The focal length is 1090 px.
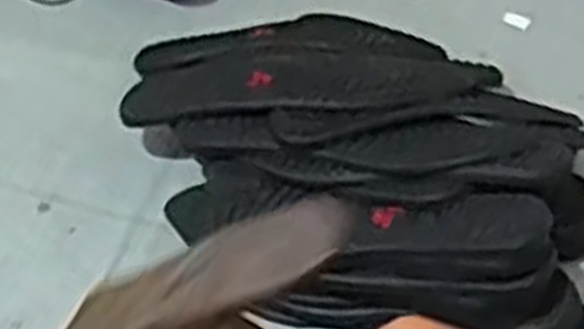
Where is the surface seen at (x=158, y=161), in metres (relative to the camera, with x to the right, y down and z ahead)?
(-0.101, -0.003, 0.835)

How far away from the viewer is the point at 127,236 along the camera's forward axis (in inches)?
31.58

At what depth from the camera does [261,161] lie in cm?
74.4

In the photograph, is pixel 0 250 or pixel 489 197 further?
pixel 0 250

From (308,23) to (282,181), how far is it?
0.699 feet

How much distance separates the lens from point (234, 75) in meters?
0.803

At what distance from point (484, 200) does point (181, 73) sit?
0.865 ft

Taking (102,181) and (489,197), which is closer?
(489,197)

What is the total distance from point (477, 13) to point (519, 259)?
323 millimetres

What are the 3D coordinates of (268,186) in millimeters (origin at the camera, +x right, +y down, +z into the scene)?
(-16, 14, 737)

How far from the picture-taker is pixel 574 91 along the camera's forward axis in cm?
85.2

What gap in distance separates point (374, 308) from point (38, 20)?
40.8cm

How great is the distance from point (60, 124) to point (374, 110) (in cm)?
26.9

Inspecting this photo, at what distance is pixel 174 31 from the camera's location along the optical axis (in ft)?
2.992

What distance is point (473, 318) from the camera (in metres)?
0.678

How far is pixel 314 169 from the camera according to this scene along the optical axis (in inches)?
28.55

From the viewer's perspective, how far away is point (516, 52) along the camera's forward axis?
0.874m

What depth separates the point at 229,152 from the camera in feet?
2.484

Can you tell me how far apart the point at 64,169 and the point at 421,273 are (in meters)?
0.312

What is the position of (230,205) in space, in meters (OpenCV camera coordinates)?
(-0.042, 0.028, 0.751)
